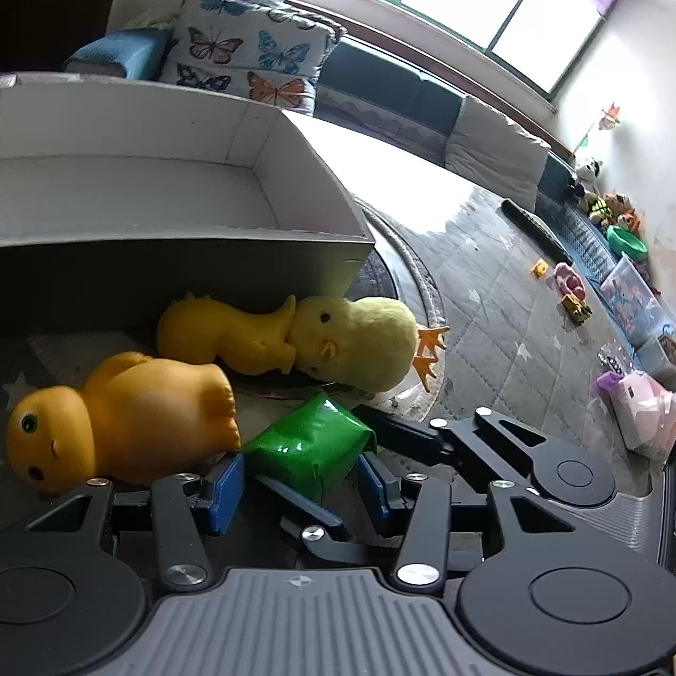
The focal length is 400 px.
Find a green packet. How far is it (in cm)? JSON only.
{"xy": [310, 451], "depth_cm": 16.7}
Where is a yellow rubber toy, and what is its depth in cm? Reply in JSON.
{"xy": [225, 336], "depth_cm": 18.8}
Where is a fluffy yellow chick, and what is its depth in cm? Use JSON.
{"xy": [359, 344], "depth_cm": 20.6}
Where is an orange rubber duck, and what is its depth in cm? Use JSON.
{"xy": [123, 416], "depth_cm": 12.8}
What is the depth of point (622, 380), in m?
0.355
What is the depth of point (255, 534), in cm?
16.6
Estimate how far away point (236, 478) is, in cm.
13.1
